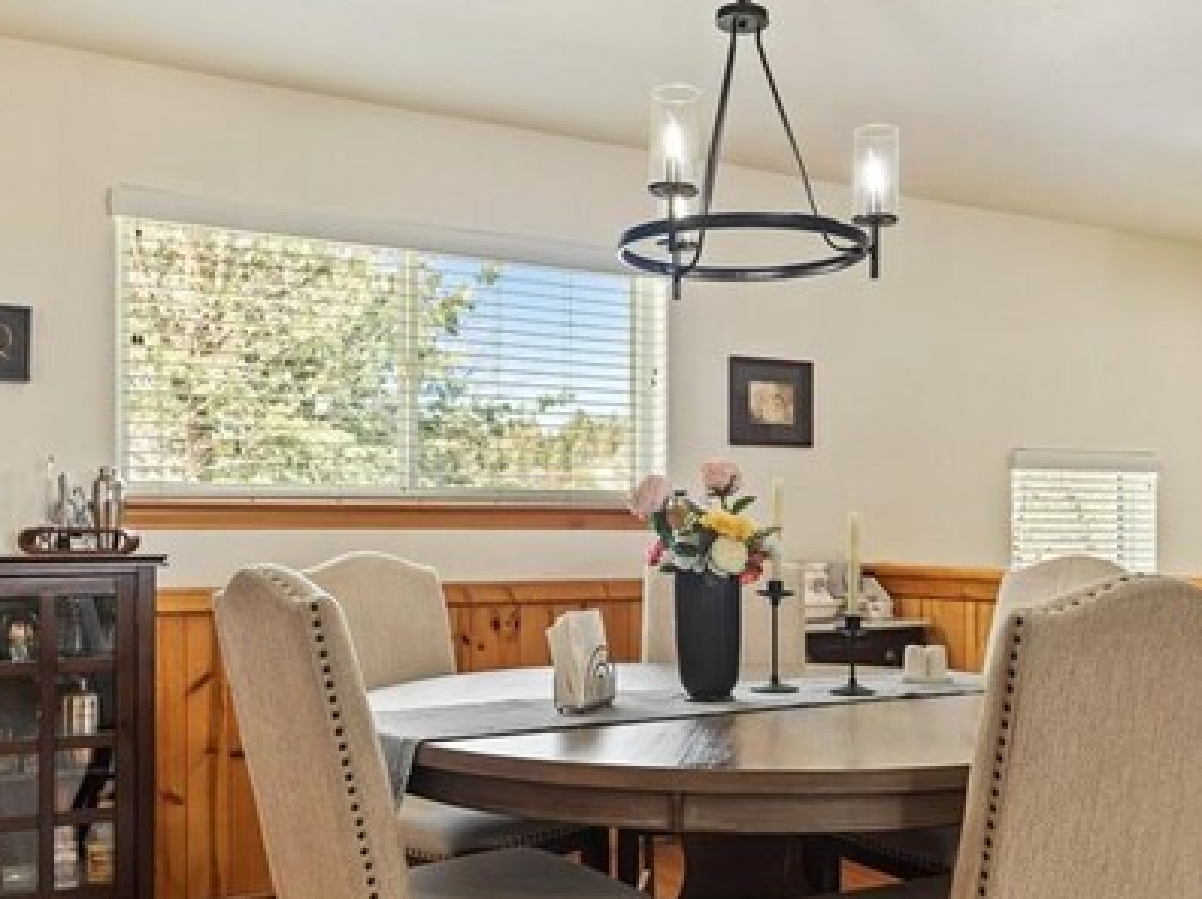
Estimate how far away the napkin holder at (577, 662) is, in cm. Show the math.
Opposite edges: (576, 610), (588, 712)
True span ≈ 19.7 cm
Span in pixels = √((588 − 576)² + (712 − 610)²) = 103 px
Focal length ≈ 1290 px
Distance from the camera = focal length × true span / span in pixels = 1290 × 19.7 / 103 = 246.7 cm
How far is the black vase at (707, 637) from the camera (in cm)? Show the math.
Opposite edges: (707, 573), (707, 702)
True span ≈ 25.9 cm
Span in pixels = 702 − 573 = 129 px
Distance from the camera = focal length × true span / span in pixels = 1290 × 25.9 / 129 = 259.0 cm
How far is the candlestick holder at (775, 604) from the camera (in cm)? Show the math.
Opposite edges: (775, 576), (775, 695)
True span ≈ 25.5 cm
Span in pixels = 695 − 576 = 119 px
Distance from the camera = focal length × true span / span in pixels = 1290 × 25.5 / 119 = 276.4 cm
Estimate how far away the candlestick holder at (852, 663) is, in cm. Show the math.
Opposite edges: (853, 613), (853, 698)
True span ≈ 18.0 cm
Span in pixels = 698 − 613 = 85 px
Distance from the camera = focal length × true span / span in pixels = 1290 × 18.0 / 85 = 273.2 cm
